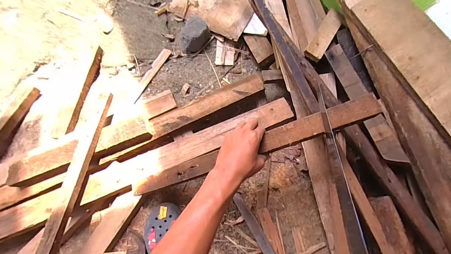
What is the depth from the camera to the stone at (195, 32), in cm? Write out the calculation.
Edges: (194, 15), (194, 53)
Physical span across the view ≈ 13.2 cm
Span in the image = 53 − 15 = 38 px
Focal length ≈ 220 px
Depth = focal length × physical span / span in the image = 220 × 13.2 / 38 = 76.4 cm
